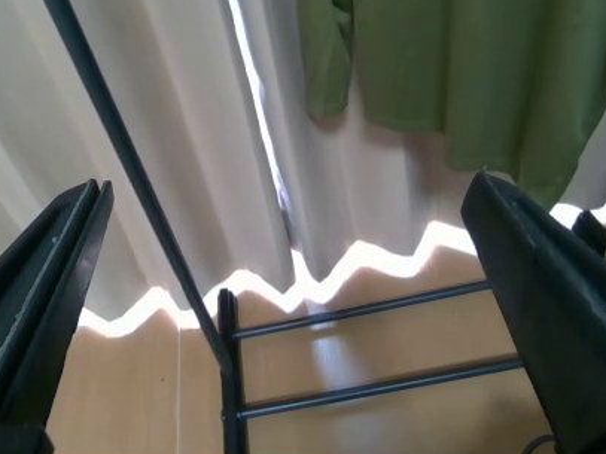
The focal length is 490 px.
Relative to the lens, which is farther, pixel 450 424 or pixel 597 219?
pixel 597 219

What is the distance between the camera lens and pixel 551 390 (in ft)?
0.406

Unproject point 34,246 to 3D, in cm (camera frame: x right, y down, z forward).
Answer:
(-6.7, 0.5, 11.5)

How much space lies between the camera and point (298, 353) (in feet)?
3.073

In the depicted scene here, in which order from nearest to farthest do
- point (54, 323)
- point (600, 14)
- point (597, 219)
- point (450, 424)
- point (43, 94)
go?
point (54, 323) → point (600, 14) → point (43, 94) → point (450, 424) → point (597, 219)

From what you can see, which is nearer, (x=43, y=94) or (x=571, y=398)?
(x=571, y=398)

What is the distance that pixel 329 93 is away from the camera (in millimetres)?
711

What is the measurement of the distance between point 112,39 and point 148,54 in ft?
0.193

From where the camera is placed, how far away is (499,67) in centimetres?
51.7

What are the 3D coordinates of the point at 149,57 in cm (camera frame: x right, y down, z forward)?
(-22.5, -24.9, 68.9)

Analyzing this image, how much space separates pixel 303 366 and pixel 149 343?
32.2 cm

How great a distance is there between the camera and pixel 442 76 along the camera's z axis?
0.587 metres

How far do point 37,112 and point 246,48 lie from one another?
325mm

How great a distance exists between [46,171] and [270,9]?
16.98 inches

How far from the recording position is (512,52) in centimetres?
50.3

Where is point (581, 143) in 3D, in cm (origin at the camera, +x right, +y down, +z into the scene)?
(28.0, -8.5, 52.7)

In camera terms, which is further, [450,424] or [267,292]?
[267,292]

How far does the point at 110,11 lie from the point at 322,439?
73.4 cm

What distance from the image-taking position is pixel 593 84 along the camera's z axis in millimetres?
476

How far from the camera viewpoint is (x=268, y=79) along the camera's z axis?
68.3 centimetres

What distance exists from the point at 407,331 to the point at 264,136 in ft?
1.488

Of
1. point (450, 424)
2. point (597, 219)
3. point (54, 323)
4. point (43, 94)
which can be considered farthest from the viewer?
point (597, 219)

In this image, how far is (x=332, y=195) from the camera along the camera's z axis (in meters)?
0.901
